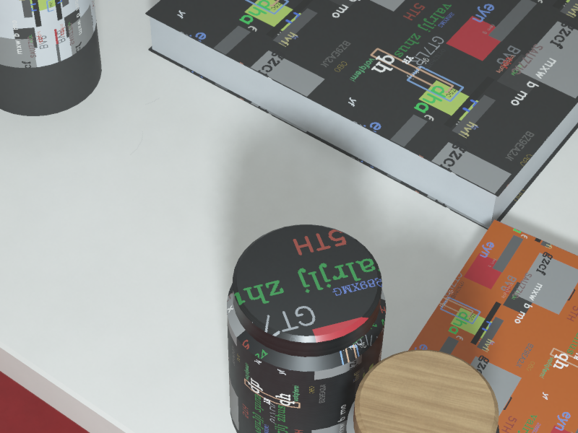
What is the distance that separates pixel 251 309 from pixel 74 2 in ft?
0.867

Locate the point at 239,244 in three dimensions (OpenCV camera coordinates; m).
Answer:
(-0.027, 0.015, 0.818)

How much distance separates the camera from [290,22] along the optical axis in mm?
891

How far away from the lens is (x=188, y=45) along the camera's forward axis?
89.2 cm

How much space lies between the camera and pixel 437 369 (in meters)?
0.626

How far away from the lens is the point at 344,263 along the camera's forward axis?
670 millimetres

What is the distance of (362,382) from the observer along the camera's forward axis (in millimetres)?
623

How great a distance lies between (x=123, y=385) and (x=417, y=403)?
0.650ft

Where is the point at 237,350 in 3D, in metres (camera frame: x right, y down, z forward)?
(-0.024, 0.061, 0.674)

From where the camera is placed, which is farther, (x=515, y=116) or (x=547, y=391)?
(x=515, y=116)

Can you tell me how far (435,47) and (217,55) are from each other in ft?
0.426

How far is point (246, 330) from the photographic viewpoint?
2.167ft

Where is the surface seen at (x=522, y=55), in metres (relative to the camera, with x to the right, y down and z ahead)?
(0.138, -0.096, 0.875)

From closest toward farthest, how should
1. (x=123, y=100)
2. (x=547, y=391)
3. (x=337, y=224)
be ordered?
(x=547, y=391) < (x=337, y=224) < (x=123, y=100)

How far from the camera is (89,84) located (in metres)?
0.886

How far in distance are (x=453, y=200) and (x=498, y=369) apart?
0.122 m

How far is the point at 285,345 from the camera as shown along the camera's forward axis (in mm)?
648

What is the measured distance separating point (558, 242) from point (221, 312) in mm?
193

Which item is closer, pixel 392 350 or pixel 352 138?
pixel 392 350

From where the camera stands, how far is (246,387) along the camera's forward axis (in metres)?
0.688

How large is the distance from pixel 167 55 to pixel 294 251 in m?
0.276

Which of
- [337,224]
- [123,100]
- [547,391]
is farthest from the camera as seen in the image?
[123,100]
